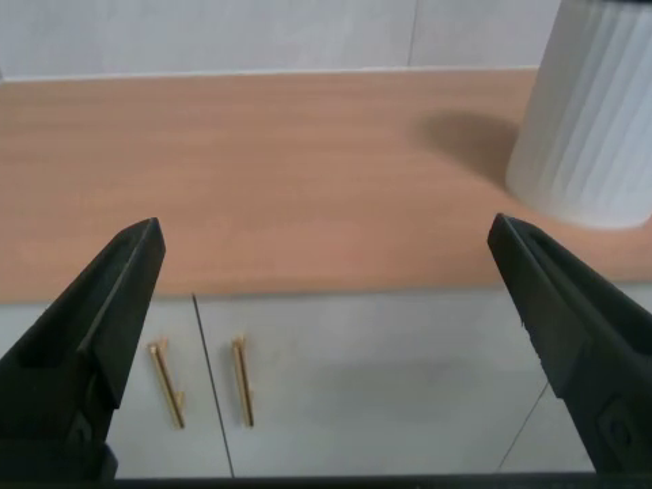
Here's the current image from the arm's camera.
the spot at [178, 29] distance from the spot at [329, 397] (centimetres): 68.4
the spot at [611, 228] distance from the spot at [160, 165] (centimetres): 49.8
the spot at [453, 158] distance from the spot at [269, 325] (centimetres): 31.9
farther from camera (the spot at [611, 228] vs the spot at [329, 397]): spot at [329, 397]
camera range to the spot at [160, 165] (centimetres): 53.6
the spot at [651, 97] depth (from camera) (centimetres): 37.9
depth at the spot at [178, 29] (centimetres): 78.8
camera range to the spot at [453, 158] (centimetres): 57.3
